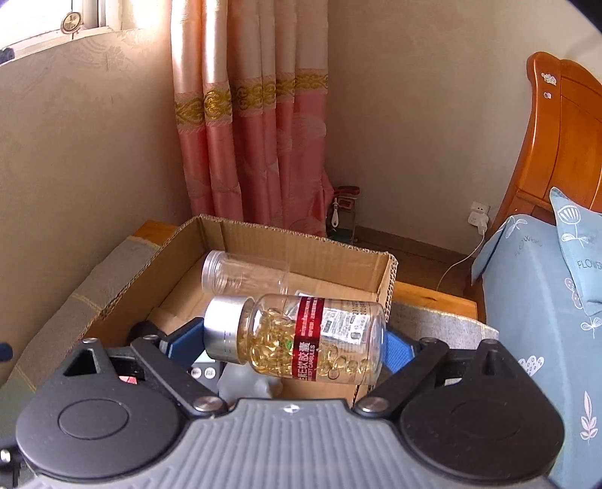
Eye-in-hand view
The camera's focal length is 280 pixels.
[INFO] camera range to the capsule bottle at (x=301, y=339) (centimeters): 11.3
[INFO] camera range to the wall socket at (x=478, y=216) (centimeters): 97.8
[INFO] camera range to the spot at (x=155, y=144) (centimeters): 46.3
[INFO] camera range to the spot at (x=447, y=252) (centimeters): 115.6
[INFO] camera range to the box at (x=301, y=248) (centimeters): 32.6
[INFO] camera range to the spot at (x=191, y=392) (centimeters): 6.1
